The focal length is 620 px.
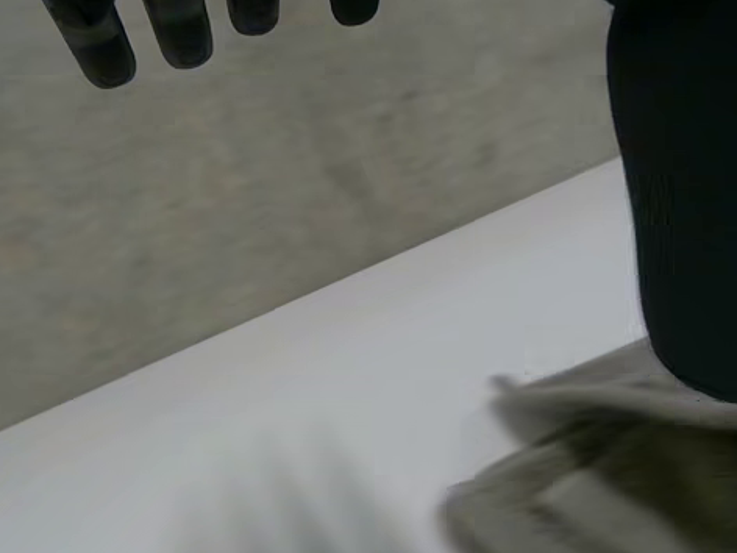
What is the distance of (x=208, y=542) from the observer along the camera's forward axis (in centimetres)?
33.3

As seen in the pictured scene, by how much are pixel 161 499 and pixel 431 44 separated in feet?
1.82

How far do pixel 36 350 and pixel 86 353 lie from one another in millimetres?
44

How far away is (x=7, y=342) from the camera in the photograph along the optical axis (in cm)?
58.3

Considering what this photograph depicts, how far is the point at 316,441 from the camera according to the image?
0.39 m

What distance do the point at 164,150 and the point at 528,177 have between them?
0.44 metres

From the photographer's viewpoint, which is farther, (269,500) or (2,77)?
(2,77)

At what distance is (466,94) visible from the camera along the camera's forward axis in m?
0.73

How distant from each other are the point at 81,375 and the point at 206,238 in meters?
0.18

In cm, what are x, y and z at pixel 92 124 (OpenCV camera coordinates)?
(-26.5, -14.7, 58.5)

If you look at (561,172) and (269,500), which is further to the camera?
(561,172)

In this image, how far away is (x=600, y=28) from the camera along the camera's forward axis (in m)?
0.79

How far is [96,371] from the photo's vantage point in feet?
2.02

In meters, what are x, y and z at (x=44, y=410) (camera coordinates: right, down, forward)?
(-0.315, 0.130, 0.600)

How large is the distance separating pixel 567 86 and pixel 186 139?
1.583 feet

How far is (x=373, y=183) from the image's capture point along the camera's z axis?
2.295ft

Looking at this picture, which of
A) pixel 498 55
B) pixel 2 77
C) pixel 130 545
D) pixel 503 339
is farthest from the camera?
pixel 498 55

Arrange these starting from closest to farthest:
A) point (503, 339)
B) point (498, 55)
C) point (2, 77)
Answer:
point (503, 339)
point (2, 77)
point (498, 55)

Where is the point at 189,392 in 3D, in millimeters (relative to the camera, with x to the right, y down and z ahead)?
(-151, 98, 524)

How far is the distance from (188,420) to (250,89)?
346mm

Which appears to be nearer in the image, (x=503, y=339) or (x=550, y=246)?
(x=503, y=339)

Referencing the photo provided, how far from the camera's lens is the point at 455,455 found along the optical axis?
1.099ft

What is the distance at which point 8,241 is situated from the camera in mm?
572
